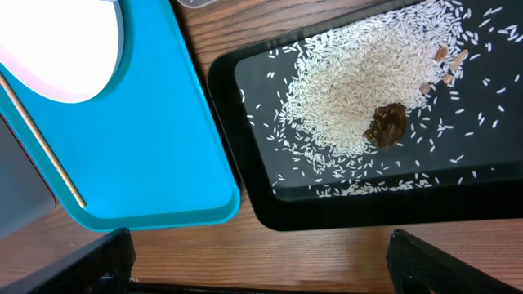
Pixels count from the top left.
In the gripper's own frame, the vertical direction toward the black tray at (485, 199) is down.
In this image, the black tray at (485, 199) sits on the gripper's right.
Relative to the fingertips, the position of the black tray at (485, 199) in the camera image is higher.
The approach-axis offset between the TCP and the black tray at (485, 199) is 12.4 centimeters.
